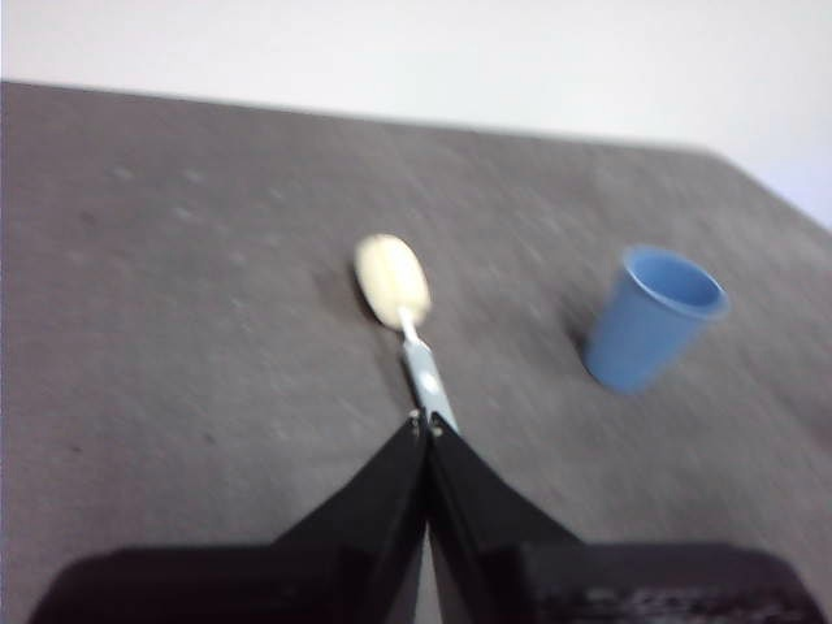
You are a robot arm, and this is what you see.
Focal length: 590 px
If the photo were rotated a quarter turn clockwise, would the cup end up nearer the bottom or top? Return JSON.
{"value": "bottom"}
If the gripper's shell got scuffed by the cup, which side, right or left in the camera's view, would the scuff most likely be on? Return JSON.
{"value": "right"}
